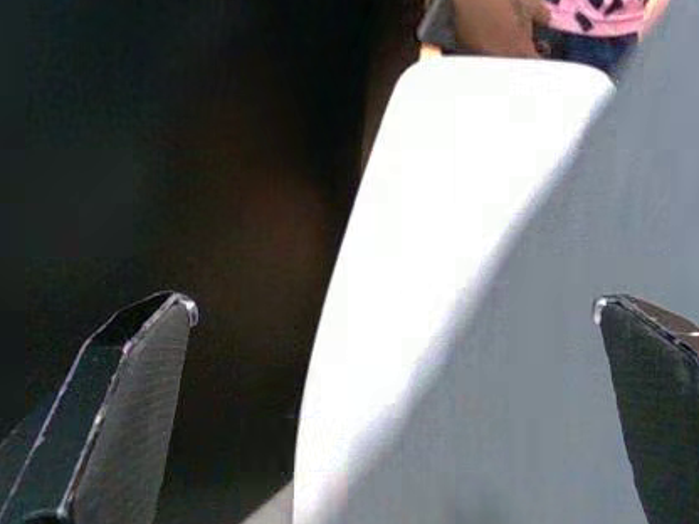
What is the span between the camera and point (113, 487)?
0.259 feet

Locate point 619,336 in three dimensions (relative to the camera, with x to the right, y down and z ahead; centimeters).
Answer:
(4.2, 1.2, 10.6)

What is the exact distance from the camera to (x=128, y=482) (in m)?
0.083

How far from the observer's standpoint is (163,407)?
0.101m

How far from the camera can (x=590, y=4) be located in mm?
797

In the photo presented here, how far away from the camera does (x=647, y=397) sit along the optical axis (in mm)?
95

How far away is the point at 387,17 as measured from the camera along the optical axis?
0.867 metres

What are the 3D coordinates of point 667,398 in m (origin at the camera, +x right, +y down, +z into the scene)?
(0.041, 0.018, 0.089)

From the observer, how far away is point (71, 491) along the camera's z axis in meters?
0.069

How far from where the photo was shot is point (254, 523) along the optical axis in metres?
1.108

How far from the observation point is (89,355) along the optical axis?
0.286ft

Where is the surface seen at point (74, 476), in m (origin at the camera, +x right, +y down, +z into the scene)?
(-0.028, 0.022, 0.070)

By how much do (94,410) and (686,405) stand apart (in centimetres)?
7.0
